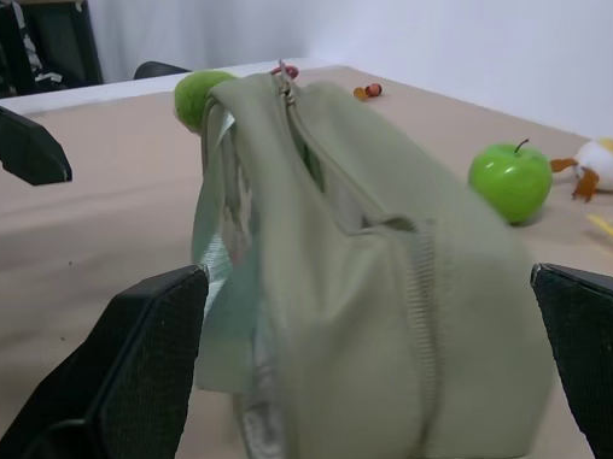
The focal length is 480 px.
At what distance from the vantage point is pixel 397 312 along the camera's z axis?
13.3 centimetres

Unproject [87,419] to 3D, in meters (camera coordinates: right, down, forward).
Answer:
(-0.026, 0.023, 0.058)

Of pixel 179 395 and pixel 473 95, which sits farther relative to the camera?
pixel 473 95

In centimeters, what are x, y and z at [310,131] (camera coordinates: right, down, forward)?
(0.2, -3.7, 18.3)

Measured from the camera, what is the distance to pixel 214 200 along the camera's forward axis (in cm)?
20.2

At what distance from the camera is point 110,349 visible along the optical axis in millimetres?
67

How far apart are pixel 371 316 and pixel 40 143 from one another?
0.199 meters

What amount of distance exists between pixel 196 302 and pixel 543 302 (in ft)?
0.233

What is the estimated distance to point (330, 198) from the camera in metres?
0.159

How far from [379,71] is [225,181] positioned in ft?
2.424

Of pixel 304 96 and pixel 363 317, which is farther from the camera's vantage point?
pixel 304 96

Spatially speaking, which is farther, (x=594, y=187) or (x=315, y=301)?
(x=594, y=187)

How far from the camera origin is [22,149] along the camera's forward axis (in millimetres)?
249

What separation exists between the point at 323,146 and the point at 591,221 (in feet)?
1.119

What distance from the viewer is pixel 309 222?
146 millimetres

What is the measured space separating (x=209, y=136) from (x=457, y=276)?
0.398ft

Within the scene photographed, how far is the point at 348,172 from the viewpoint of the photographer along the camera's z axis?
0.548 feet

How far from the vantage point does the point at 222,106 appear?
20.3cm

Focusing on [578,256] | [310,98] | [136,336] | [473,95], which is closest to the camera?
[136,336]

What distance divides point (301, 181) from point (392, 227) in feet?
0.122

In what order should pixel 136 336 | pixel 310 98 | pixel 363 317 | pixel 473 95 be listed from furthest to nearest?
pixel 473 95, pixel 310 98, pixel 363 317, pixel 136 336

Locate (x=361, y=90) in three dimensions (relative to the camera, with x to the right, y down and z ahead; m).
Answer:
(0.090, -0.226, 0.775)

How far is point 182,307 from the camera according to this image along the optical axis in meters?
0.088
